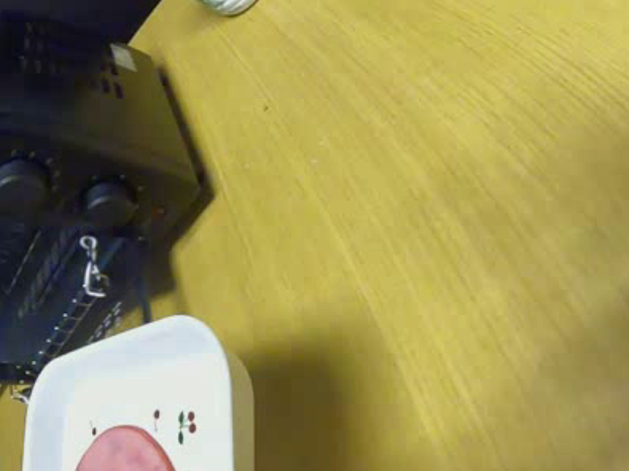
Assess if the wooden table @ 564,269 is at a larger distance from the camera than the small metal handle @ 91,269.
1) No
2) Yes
1
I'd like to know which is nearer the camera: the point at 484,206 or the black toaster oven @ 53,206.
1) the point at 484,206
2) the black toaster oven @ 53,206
1
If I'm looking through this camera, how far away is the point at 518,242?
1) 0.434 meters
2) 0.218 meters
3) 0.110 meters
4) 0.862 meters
2
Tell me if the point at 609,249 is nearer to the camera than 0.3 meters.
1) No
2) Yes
2
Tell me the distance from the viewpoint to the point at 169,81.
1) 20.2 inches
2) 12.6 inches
1
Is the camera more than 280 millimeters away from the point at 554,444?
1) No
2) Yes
1
